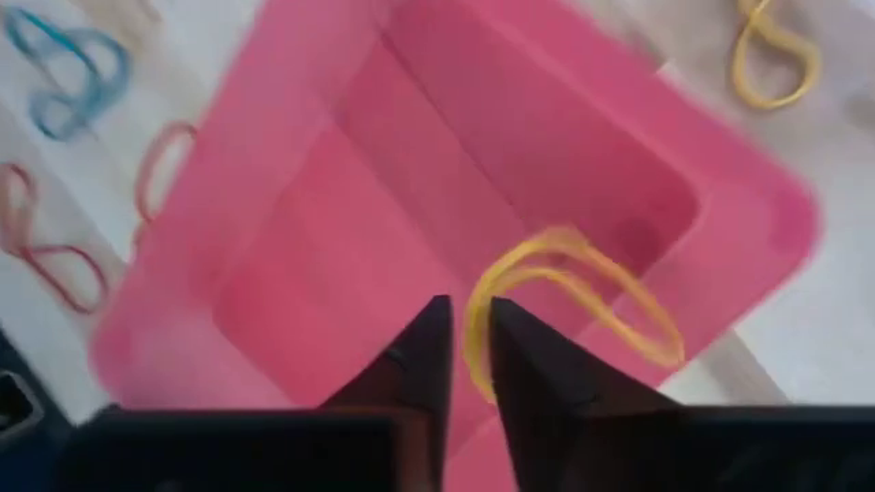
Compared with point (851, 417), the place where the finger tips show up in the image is higher.
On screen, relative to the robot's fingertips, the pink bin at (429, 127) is higher.
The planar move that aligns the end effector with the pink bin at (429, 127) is 1.3 centimetres to the left and 3.3 centimetres up.
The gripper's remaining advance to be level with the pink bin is 12.4 centimetres.
